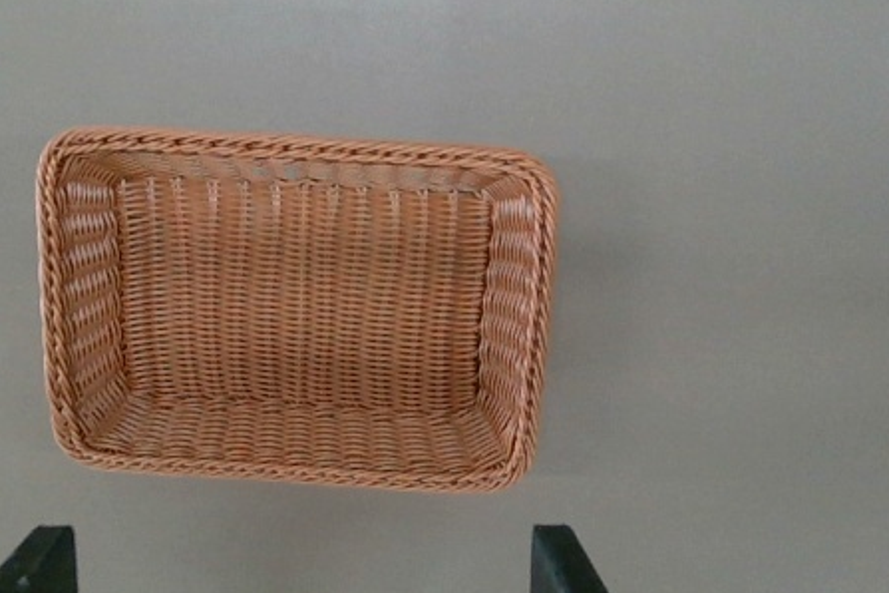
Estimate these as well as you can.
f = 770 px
Relative to the end effector, the brown basket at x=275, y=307 falls on the left.
In the gripper's forward direction, the gap from the tips to the brown basket measures 41.5 cm.
